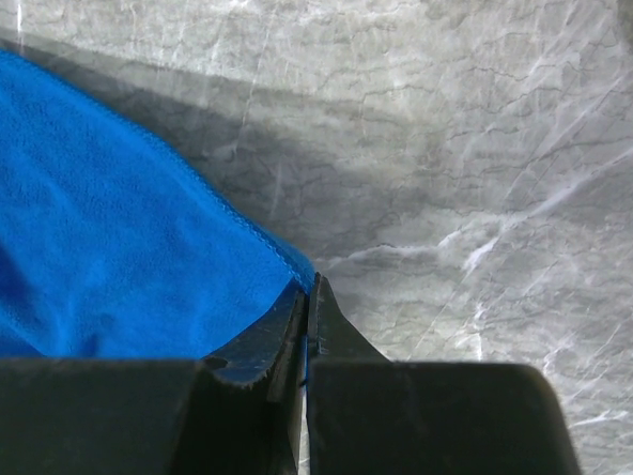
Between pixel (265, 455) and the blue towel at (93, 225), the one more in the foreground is pixel (265, 455).
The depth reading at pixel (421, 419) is 3.1 cm.
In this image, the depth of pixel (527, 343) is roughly 21.0 cm.
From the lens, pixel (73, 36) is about 17.0 cm away.
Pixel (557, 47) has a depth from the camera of 13.9 cm.
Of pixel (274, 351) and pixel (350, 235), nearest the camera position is pixel (274, 351).
